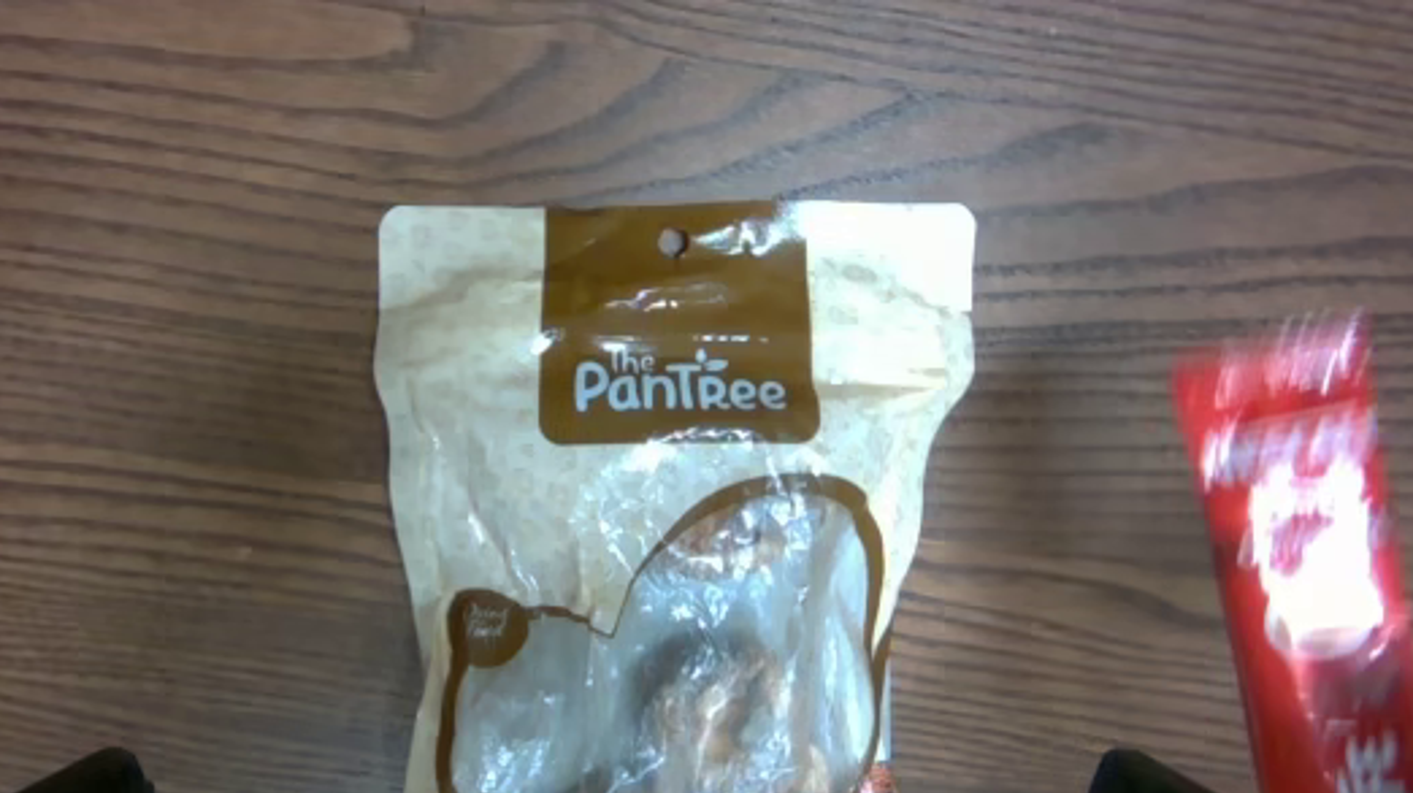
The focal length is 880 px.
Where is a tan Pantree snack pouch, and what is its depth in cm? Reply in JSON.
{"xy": [672, 374], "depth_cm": 22.0}
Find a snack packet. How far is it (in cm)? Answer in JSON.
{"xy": [1276, 396], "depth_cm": 16.5}
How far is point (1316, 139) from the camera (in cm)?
23.7
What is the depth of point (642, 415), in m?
0.218
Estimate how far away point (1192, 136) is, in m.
0.235
